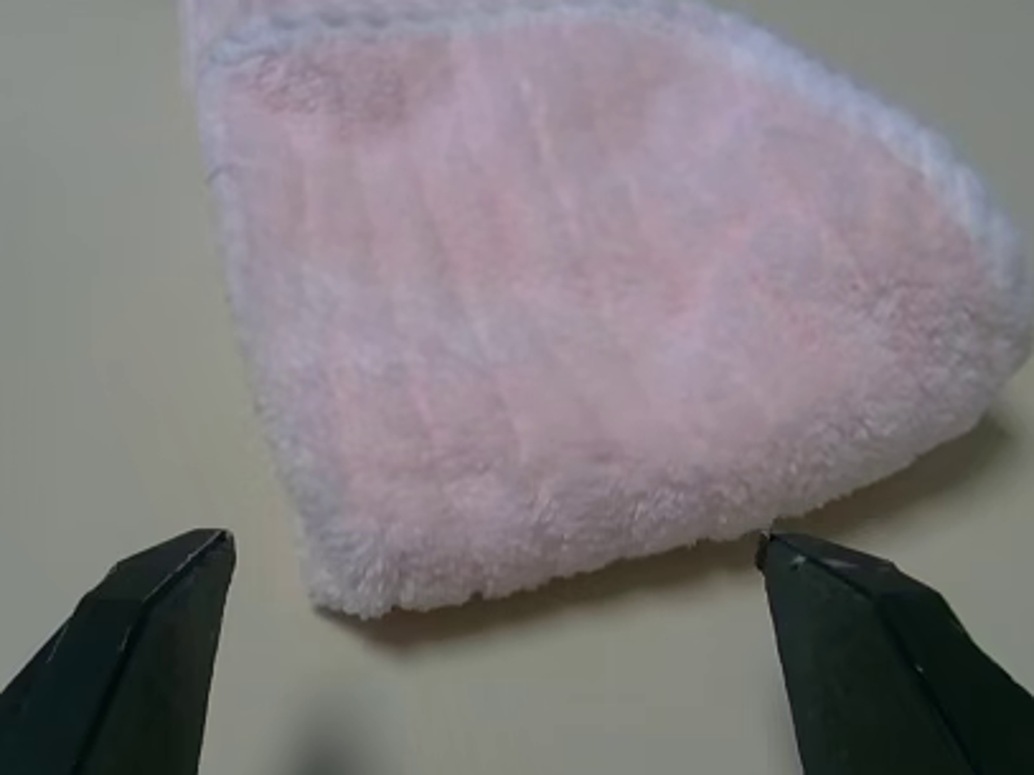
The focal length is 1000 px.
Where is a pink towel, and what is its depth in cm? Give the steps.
Location: (595, 278)
Edges: (229, 261), (872, 98)
Size in pixels = √((872 - 229)² + (261 - 98)²) = 663 px
Actual size ≈ 13.0 cm
Distance = focal length · actual size / size in pixels = 1000 · 13.0 / 663 = 19.6 cm
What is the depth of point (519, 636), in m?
0.16
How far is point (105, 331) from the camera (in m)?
0.21
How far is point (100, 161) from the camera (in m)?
0.26
